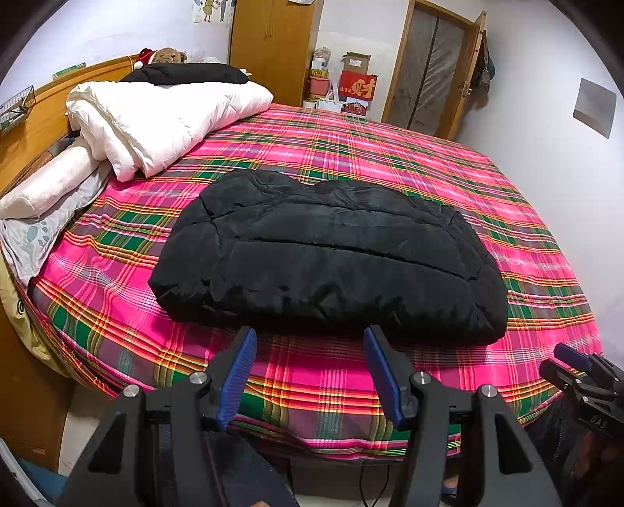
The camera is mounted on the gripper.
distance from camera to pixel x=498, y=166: 58.7 inches
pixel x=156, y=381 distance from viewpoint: 8.8 inches
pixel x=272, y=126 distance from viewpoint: 34.1 inches
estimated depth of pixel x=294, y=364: 10.7 inches
